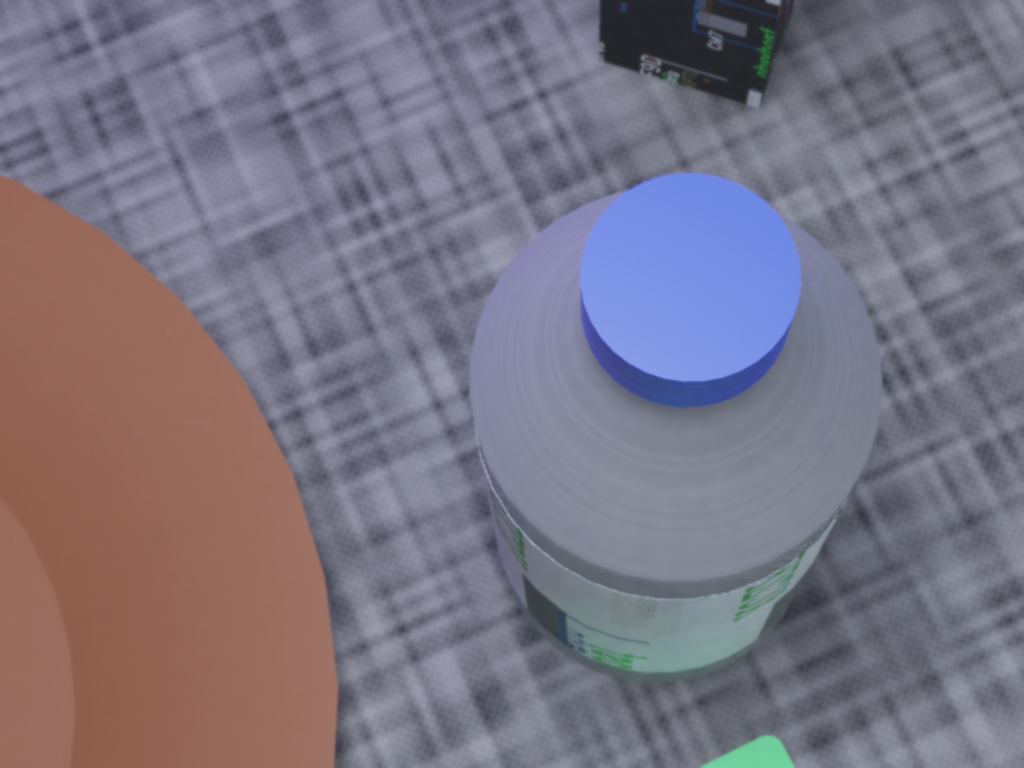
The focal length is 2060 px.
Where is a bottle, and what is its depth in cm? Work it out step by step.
Position in the image: (669, 422)
Edges: (478, 326), (835, 519)
Size in the image = sqrt((835 - 478)**2 + (519 - 326)**2) = 406 px
Real size ~ 6.4 cm
Distance = focal length * real size / size in the image = 2060 * 6.4 / 406 = 32.5 cm
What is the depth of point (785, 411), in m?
0.302
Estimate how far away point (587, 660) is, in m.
0.417
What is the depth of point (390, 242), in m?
0.454
